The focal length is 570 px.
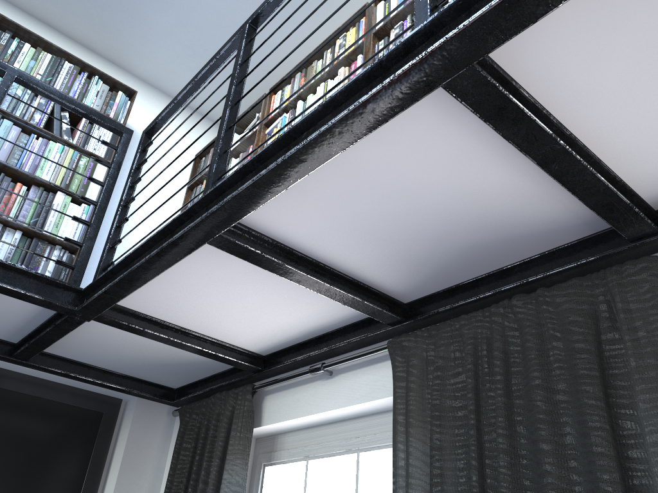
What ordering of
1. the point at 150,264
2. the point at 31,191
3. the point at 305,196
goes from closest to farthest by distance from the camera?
the point at 305,196, the point at 150,264, the point at 31,191

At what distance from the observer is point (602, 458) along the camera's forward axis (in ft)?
4.28

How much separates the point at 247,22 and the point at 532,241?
4.15 feet

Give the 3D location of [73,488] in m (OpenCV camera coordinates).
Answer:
(-1.30, 1.35, 2.89)

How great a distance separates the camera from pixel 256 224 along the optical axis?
1.71 m

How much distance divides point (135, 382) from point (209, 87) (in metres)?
2.06

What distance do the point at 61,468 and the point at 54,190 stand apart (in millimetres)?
1431

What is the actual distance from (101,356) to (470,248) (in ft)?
6.64

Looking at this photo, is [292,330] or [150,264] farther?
[292,330]

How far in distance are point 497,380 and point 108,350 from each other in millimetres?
1940

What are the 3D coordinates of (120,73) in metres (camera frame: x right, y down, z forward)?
(-1.43, -1.03, 3.92)

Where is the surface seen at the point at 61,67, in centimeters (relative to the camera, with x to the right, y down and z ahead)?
(-156, -91, 331)

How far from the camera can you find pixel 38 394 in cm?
294

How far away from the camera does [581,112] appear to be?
1230mm

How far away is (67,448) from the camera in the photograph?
294 cm

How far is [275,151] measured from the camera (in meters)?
1.42

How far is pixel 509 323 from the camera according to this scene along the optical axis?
1690 millimetres

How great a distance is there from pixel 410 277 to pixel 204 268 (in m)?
0.71

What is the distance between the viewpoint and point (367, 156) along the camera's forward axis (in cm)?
141

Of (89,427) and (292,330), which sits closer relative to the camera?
(292,330)

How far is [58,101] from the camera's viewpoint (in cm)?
249

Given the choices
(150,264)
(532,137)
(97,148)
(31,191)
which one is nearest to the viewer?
(532,137)

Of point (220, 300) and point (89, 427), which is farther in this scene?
point (89, 427)
